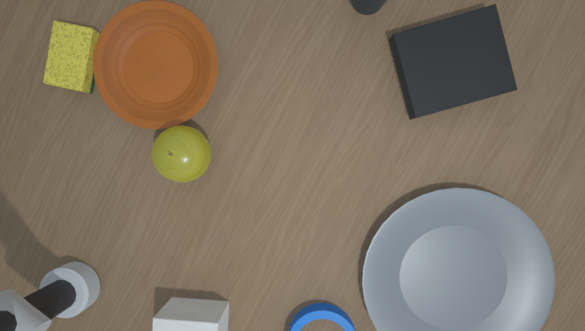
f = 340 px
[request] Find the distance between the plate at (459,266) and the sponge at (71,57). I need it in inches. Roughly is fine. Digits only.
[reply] 24
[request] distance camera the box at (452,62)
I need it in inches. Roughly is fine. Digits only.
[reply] 18
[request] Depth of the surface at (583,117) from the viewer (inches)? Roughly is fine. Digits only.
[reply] 19
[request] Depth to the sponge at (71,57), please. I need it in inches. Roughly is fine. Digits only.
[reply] 19
